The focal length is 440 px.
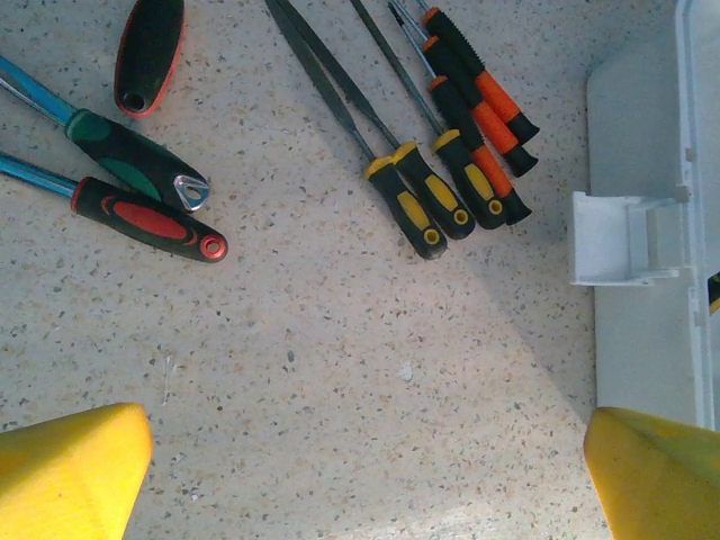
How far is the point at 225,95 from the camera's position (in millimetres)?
222

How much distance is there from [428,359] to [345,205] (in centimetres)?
9.6

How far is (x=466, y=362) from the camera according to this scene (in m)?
0.248

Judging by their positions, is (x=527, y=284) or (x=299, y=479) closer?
(x=299, y=479)

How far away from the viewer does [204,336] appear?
21.0 cm

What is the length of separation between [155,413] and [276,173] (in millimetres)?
129

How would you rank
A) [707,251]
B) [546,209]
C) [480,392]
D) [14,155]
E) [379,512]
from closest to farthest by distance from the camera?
[14,155]
[379,512]
[480,392]
[546,209]
[707,251]

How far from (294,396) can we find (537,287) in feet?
0.516

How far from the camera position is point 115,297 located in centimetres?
20.1

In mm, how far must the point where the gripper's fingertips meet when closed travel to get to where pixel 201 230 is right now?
139

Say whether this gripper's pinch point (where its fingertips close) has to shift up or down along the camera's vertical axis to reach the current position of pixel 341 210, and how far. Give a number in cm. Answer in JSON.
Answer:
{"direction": "up", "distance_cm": 6.5}

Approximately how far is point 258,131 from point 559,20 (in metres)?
0.217

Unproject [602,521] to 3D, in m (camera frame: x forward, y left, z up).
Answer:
(0.265, -0.149, -0.154)

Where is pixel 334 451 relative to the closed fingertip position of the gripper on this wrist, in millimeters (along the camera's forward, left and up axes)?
(130, 14, -59)

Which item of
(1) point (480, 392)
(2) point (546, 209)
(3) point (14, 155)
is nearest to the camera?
(3) point (14, 155)

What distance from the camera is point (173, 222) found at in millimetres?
195

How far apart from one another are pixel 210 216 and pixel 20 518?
168mm

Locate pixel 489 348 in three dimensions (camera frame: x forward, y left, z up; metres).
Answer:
(0.253, -0.075, -0.046)

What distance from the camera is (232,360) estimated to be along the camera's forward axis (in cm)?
21.3

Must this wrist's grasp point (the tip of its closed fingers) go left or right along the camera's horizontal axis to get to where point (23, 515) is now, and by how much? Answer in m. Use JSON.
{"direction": "left", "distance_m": 0.049}

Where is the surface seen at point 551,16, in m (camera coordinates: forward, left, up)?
(0.287, -0.127, 0.167)

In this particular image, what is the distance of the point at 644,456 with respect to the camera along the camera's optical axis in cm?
7.5

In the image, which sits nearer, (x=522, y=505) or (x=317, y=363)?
(x=317, y=363)

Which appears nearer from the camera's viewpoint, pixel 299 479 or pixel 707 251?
pixel 299 479

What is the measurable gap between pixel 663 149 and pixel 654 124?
0.053ft

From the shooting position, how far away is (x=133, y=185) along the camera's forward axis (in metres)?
0.193

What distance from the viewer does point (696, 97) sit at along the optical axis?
0.710ft
